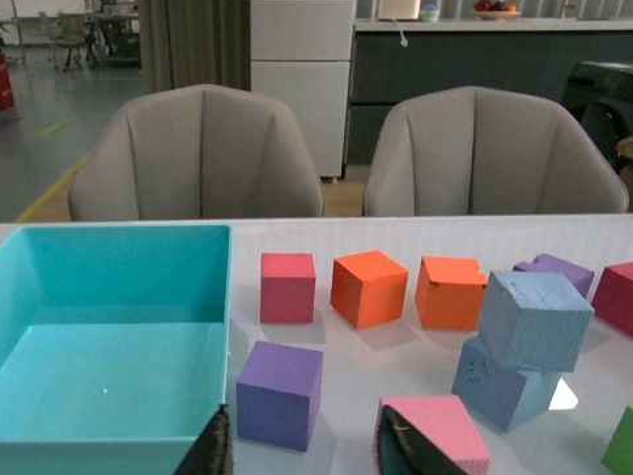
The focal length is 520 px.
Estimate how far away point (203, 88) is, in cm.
106.3
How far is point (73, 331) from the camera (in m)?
0.580
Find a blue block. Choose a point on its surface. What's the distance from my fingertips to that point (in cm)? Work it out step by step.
Where the fingertips would meet: pixel (288, 406), depth ≈ 10.2 cm
Blue block: pixel (535, 318), depth ≈ 38.7 cm
Forward = object depth - fingertip depth = 38.7 - 10.2 = 28.5 cm
Right of the fingertips ≈ 21.0 cm
Down from the fingertips ≈ -0.5 cm
Distance = √(forward² + right² + down²) = √(28.5² + 21.0² + (-0.5)²) = 35.4 cm
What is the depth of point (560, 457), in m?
0.416
